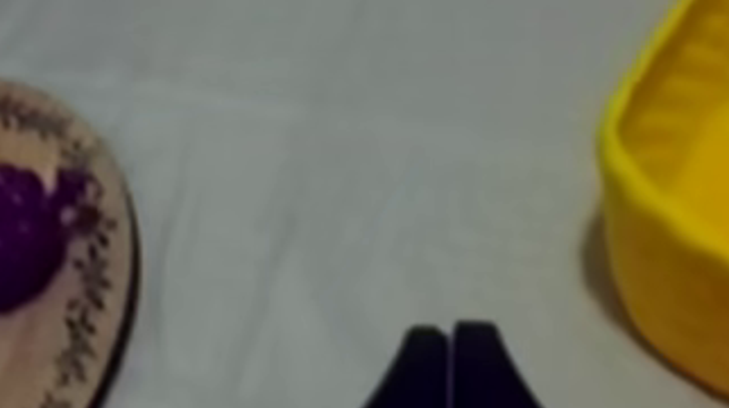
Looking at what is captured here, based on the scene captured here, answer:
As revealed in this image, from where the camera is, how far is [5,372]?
0.38 meters

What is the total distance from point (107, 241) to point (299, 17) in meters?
0.19

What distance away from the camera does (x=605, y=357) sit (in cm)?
37.8

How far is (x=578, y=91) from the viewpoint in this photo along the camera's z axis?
1.563ft

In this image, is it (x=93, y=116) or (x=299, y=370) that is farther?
(x=93, y=116)

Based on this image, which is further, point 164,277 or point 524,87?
point 524,87

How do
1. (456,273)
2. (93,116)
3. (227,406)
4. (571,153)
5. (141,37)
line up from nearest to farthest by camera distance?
(227,406) → (456,273) → (571,153) → (93,116) → (141,37)

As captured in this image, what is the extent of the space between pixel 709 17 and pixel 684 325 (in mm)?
162

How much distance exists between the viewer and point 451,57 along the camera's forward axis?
1.633ft

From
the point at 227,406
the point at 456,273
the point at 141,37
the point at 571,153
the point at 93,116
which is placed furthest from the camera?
the point at 141,37

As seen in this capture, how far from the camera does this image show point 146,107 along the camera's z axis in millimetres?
486

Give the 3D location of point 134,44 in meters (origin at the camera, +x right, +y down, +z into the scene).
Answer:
(-0.142, -0.095, 0.519)

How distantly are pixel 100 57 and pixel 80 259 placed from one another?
0.16 meters

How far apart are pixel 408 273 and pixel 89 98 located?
21.9 centimetres

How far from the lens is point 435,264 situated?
41.4cm

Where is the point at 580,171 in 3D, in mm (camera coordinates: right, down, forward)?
(110, -17, 441)

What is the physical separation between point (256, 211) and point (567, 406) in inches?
6.99

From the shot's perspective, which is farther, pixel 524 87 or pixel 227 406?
pixel 524 87

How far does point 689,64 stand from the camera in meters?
0.41

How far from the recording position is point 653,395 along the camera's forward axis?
0.36 metres

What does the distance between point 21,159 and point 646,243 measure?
325 mm

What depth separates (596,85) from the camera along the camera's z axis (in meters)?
0.48

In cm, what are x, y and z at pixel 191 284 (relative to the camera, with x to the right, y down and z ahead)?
(-8.3, 3.8, 41.3)
